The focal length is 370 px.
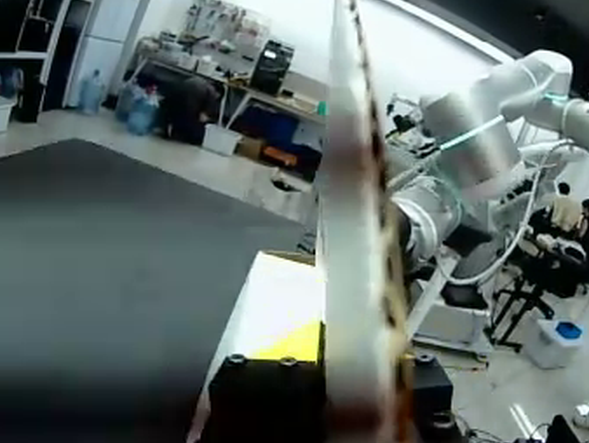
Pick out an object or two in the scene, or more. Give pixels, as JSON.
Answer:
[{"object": "panel", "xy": [358, 129]}]

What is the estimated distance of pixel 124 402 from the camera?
23.5 centimetres

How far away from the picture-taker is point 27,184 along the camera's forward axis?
0.43 meters

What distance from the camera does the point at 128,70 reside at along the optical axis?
3981 millimetres

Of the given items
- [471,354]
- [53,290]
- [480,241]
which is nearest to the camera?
[53,290]

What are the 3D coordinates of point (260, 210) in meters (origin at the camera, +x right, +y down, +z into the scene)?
(-0.066, -0.021, 0.707)

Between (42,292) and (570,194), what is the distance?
237.41 inches

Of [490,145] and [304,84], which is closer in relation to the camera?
[490,145]

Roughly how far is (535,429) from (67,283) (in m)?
2.02

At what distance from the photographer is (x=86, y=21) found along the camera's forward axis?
9.643 ft

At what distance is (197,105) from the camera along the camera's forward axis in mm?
3800

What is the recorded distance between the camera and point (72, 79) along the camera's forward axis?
10.352ft

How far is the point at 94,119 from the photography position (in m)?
3.39

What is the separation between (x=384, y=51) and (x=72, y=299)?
4842mm

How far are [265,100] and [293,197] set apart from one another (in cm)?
223.7

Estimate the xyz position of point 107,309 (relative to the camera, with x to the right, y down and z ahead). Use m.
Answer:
(-0.181, 0.087, 0.316)

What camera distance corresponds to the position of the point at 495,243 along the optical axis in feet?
5.83

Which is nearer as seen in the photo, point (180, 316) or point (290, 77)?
point (180, 316)
